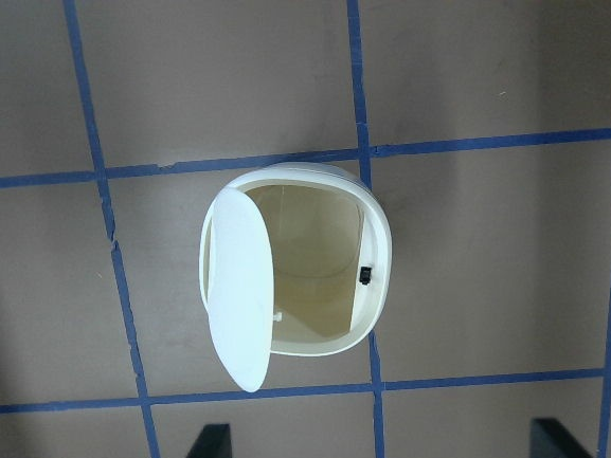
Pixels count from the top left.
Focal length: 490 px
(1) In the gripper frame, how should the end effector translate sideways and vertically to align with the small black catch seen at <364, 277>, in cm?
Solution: right: 0.3 centimeters; up: 2.6 centimeters
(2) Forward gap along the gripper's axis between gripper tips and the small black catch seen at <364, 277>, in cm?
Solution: 17.8 centimeters
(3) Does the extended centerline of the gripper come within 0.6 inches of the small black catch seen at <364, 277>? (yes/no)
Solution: no
